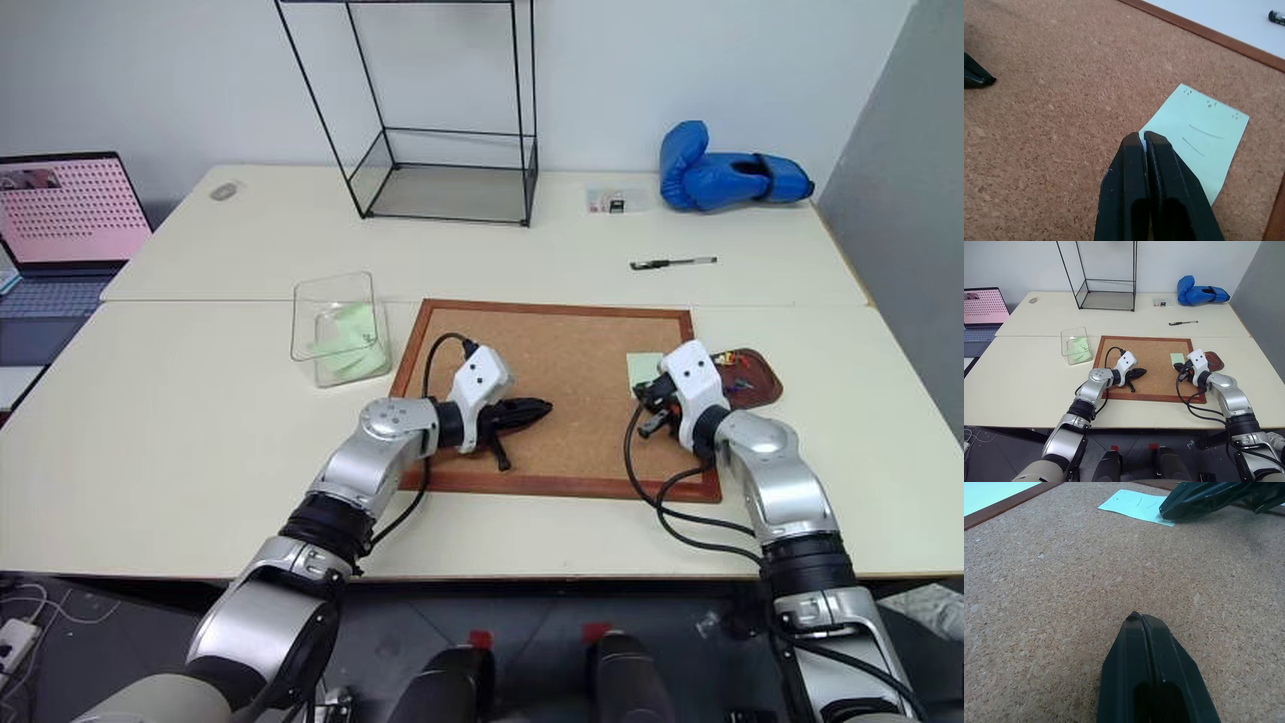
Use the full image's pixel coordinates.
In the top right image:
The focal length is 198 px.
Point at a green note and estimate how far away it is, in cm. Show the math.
Location: (1204, 141)
Opposite edges: (1164, 103), (1230, 162)
Apparent size = √((1230 − 1164)² + (162 − 103)²) = 89 px
Real size ≈ 5.3 cm
Depth = focal length × real size ÷ apparent size = 198 × 5.3 ÷ 89 = 11.8 cm
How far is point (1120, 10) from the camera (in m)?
0.210
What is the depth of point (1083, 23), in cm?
18.8
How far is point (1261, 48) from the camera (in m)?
0.207
